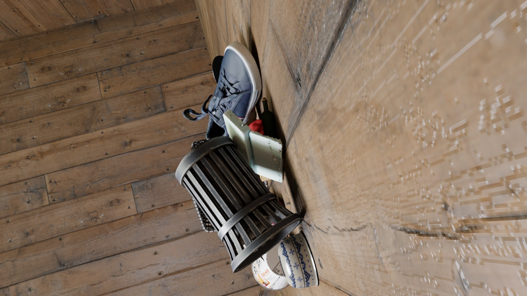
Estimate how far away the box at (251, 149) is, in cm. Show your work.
Edge pixels: (227, 110), (282, 181)
Actual size parallel to the image plane ≈ 18.8 cm
Apparent size = √((282 − 227)² + (181 − 110)²) = 90 px
Focal length ≈ 380 px
Distance = focal length × actual size / apparent size = 380 × 18.8 / 90 = 79.4 cm
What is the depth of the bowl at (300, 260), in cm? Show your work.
Edge pixels: (289, 235), (306, 287)
Actual size parallel to the image plane ≈ 11.4 cm
Apparent size = √((306 − 289)² + (287 − 235)²) = 55 px
Distance = focal length × actual size / apparent size = 380 × 11.4 / 55 = 78.8 cm
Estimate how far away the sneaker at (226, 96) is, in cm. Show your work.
Edge pixels: (255, 61), (205, 137)
Actual size parallel to the image plane ≈ 20.1 cm
Apparent size = √((255 − 205)² + (137 − 61)²) = 91 px
Distance = focal length × actual size / apparent size = 380 × 20.1 / 91 = 83.9 cm
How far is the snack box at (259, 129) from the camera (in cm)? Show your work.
Edge pixels: (254, 120), (269, 180)
Actual size parallel to the image plane ≈ 15.7 cm
Apparent size = √((269 − 254)² + (180 − 120)²) = 62 px
Distance = focal length × actual size / apparent size = 380 × 15.7 / 62 = 96.2 cm
